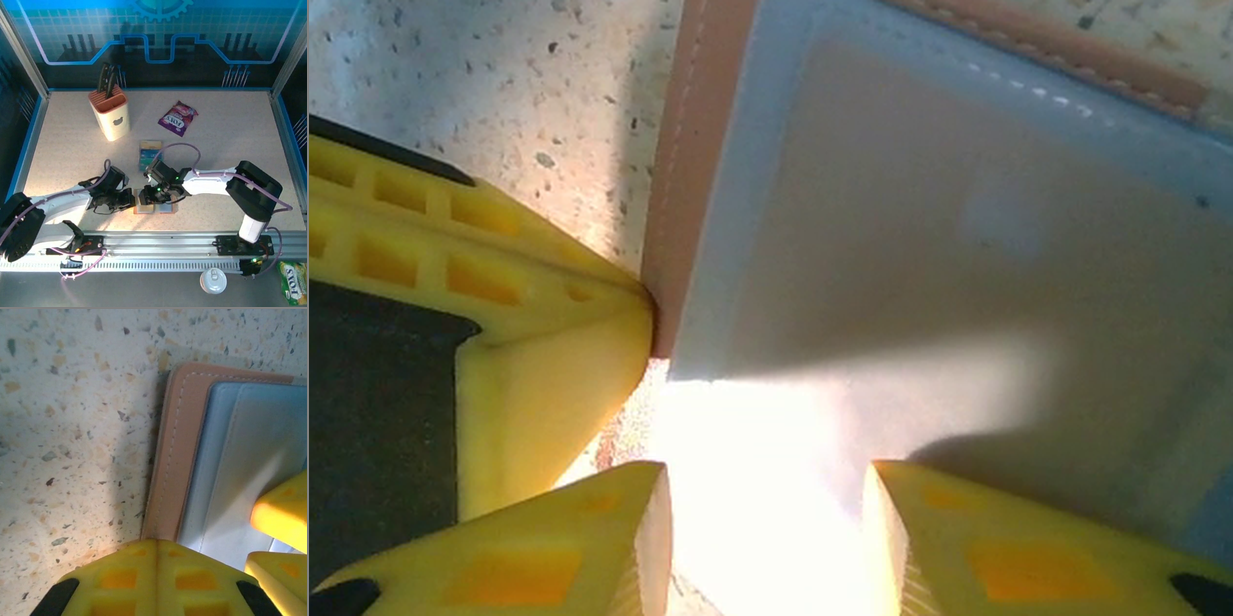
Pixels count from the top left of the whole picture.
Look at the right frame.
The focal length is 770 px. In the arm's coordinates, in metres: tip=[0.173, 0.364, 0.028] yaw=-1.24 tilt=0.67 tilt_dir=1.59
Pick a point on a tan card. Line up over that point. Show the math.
Tan card: at (1009, 266)
Where the gripper would land: (820, 455)
Offset right in the picture ≈ 0.024 m
Offset up in the picture ≈ 0.033 m
Picture right, in the arm's axes = (cos(yaw), sin(yaw)) = (cos(-1.24), sin(-1.24)) = (0.325, -0.946)
Picture up, in the arm's axes = (-sin(yaw), cos(yaw)) = (0.946, 0.325)
Move = offset right · picture right + offset up · picture up = 0.024 · (0.325, -0.946) + 0.033 · (0.946, 0.325) = (0.039, -0.012) m
Target = tip + move = (0.173, 0.364) + (0.039, -0.012) = (0.212, 0.352) m
Distance to move = √(0.039² + (-0.012)²) = 0.041 m
Lined up to begin with (within 0.02 m)? 0.041 ≥ 0.02, so no
